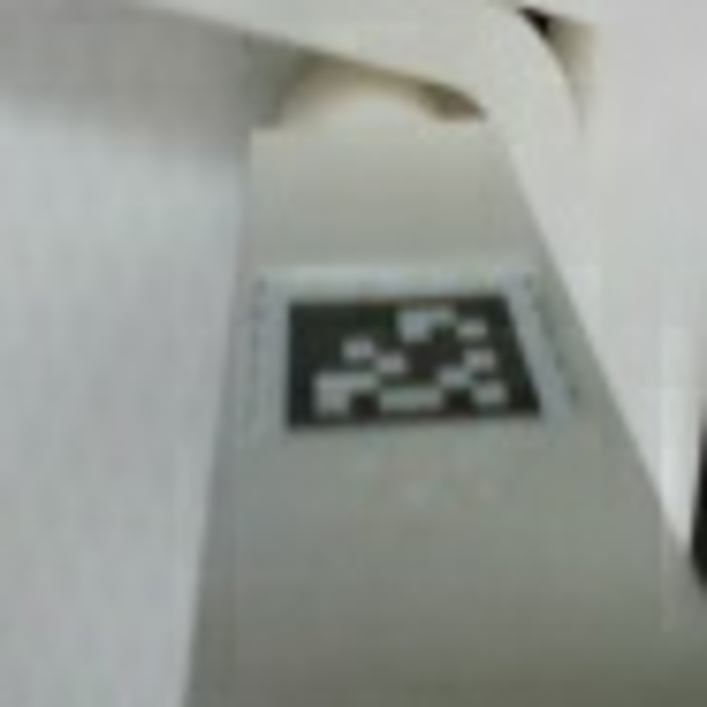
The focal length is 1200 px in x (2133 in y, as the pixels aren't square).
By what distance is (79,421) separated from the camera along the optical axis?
187 mm

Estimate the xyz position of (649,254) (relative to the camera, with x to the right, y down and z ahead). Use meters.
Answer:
(0.039, -0.007, 0.158)

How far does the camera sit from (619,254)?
0.16m

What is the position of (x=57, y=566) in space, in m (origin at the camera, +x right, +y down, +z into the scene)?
(-0.047, 0.019, 0.191)

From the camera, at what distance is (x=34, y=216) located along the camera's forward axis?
0.18 meters

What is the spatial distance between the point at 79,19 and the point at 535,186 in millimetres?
70

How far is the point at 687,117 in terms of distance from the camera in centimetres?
15.6

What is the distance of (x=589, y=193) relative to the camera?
15.7 centimetres

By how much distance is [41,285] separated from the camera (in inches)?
7.23

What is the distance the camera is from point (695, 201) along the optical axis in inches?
6.19

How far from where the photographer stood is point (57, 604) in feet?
0.63

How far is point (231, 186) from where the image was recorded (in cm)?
18.3

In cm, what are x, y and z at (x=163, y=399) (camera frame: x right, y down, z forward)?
(-3.0, 0.4, 18.7)
